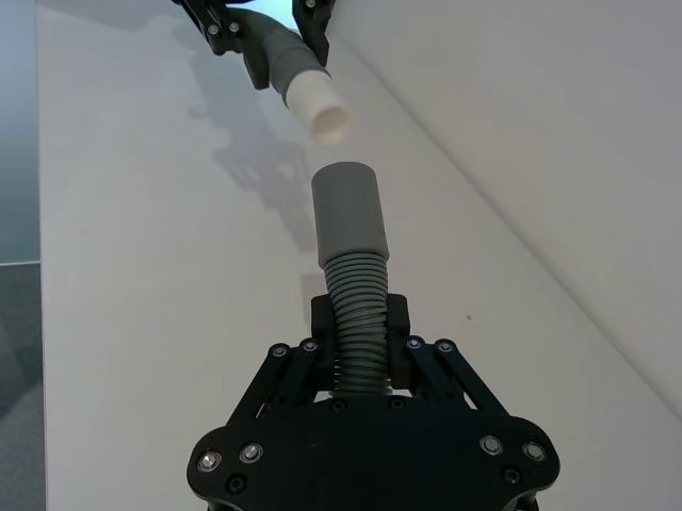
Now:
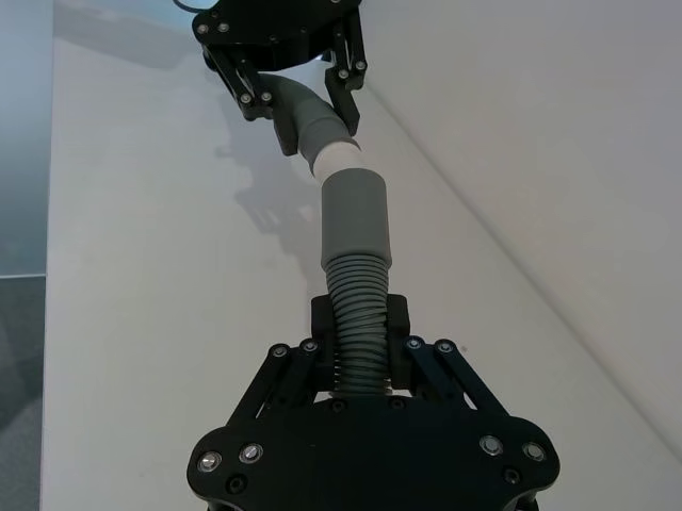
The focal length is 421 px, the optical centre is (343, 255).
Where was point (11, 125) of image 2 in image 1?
out of view
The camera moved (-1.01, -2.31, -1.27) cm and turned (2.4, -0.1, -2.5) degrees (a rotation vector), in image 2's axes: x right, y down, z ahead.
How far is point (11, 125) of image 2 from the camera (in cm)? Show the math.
Match in image 1: out of view, so can't triangulate
Estimated depth ≈ 79.6 cm
